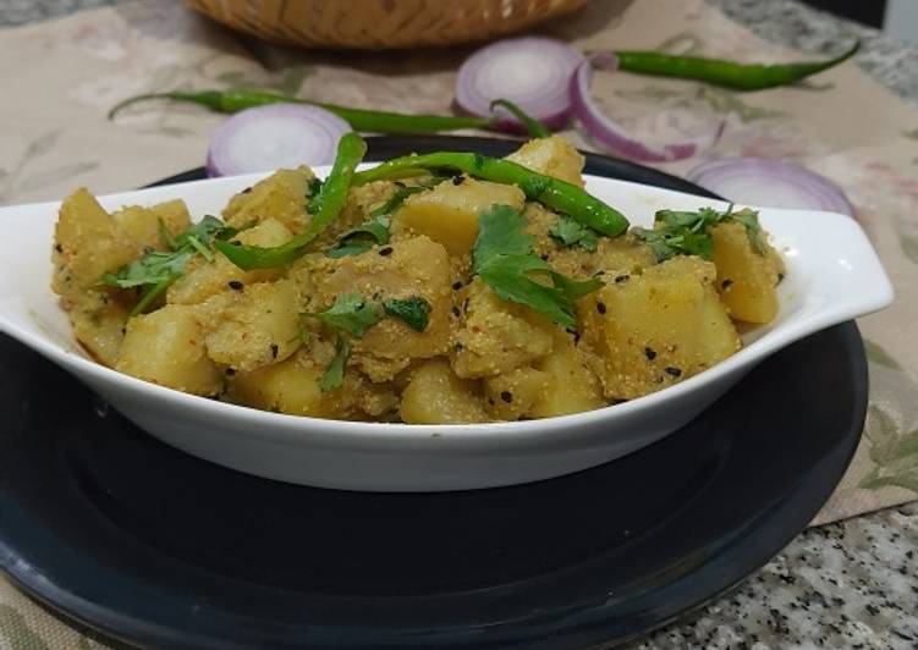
Q1. The diced potato at (657, 328): how wide, in centimeters?
A1. 2.9

Q2. From the camera, how far is the green chili pepper at (344, 113), in centimeters?
A2. 53.2

Q3. Depth check: which is nearer the camera, the cilantro garnish at (696, 231) or the red onion slice at (770, 185)?
A3. cilantro garnish

Q4. So how far is the cilantro garnish at (696, 231) from the green chili pepper at (344, 113), in centimeters?
A4. 20.3

